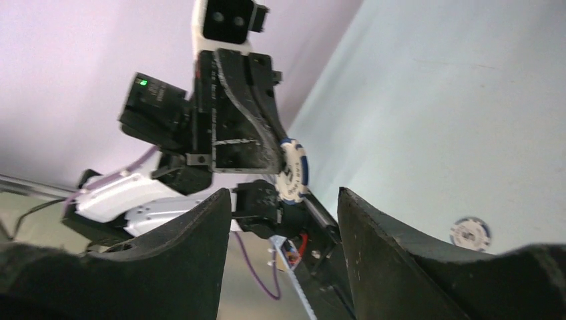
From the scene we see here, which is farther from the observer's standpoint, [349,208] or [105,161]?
[105,161]

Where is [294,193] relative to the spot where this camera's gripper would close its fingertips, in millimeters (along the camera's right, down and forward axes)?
(6, 2, 16)

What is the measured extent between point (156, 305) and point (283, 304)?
529mm

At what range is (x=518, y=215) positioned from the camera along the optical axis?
29.6 centimetres

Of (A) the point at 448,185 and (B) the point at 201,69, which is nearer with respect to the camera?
(B) the point at 201,69

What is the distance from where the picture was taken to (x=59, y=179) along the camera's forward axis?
0.661 metres

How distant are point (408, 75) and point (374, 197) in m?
0.214

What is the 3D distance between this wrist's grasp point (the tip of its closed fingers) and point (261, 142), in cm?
5.3

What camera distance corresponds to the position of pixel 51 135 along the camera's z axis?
0.616 meters

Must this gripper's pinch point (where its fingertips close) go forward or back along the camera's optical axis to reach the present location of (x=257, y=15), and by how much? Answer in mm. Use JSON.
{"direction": "forward", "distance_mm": 102}

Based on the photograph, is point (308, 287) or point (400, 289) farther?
point (308, 287)

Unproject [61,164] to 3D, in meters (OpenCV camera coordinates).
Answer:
(-0.513, 0.007, 0.649)

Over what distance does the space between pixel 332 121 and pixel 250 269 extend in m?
0.373

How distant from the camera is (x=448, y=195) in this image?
361mm

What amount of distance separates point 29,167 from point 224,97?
656mm

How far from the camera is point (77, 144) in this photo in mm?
642

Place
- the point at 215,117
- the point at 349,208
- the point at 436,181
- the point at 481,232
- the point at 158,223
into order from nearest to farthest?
the point at 349,208 < the point at 215,117 < the point at 481,232 < the point at 436,181 < the point at 158,223

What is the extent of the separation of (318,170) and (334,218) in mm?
116

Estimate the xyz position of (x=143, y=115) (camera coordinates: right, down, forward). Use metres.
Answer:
(-0.137, -0.045, 0.276)

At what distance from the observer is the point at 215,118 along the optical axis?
0.230m

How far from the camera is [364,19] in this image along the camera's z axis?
64.1 centimetres

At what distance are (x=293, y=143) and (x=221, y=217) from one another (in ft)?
0.219

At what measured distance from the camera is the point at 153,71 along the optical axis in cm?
63.2

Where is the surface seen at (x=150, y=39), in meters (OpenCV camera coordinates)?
(-0.286, -0.258, 0.604)

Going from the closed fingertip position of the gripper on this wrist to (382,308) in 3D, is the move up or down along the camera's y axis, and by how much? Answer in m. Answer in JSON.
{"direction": "down", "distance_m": 0.025}

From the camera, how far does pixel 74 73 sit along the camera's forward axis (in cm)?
58.2

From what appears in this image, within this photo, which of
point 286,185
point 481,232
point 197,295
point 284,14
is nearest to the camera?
point 197,295
